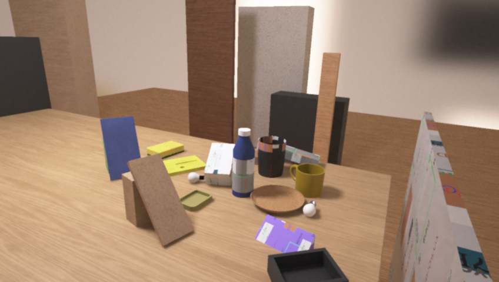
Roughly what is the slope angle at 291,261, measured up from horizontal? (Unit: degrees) 90°.
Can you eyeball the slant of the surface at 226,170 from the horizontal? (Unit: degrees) 24°.
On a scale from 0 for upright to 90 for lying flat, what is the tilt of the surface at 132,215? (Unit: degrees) 0°.
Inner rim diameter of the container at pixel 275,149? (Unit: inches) 3.2 inches.
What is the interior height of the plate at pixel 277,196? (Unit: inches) 0.5 inches.
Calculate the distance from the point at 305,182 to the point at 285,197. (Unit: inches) 2.6 inches.
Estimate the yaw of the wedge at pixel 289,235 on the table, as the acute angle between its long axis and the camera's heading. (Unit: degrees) 52°.
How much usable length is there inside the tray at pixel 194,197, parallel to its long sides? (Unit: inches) 2.7 inches.
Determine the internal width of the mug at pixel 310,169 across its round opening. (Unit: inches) 2.8 inches.
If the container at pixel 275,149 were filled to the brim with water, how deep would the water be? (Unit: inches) 4.0 inches.
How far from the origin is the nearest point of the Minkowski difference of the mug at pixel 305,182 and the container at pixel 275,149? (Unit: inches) 1.5 inches.
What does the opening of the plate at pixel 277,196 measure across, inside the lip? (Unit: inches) 5.2 inches.
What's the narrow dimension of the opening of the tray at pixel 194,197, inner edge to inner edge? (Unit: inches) 2.0 inches.
